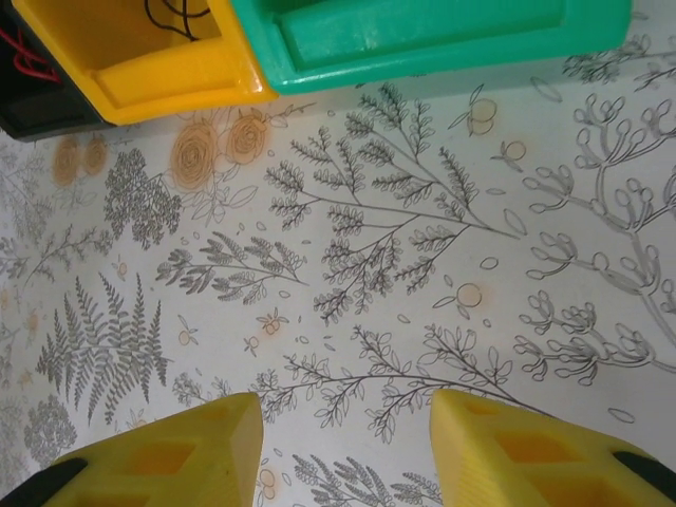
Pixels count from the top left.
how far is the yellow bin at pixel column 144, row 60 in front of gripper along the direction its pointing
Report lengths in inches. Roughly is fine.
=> The approach-axis offset between the TCP and the yellow bin at pixel column 144, row 60 is 5 inches.
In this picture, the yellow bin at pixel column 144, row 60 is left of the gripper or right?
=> From the hand's current position, the yellow bin at pixel column 144, row 60 is to the left.
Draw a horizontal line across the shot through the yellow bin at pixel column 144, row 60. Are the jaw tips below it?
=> Yes.
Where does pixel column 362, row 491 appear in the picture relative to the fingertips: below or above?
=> Pixel column 362, row 491 appears below the fingertips in the picture.
